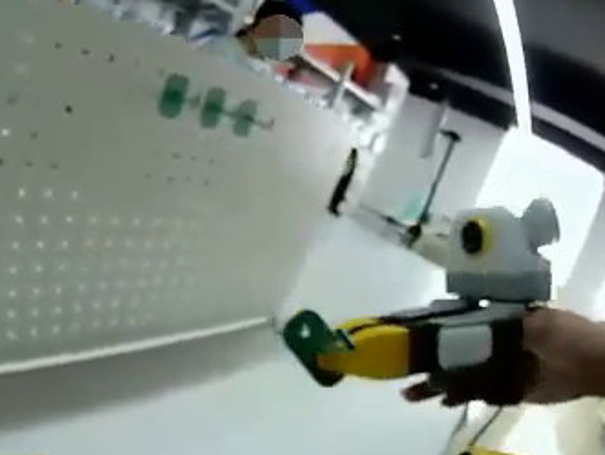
Relative to the camera, the point at 158,13 sits at a depth of 2538 mm.
Of the point at 275,245 and the point at 121,265, the one sitting further away is the point at 275,245.
In this photo, of the point at 488,346 and the point at 510,15, the one closer to the camera is the point at 488,346.
The Euclidean distance from the point at 510,15 to the point at 207,134 measures 3027 mm.
The depth at the point at 207,134 is 405 mm.
The range from the camera to the point at 79,379 is 356 mm.
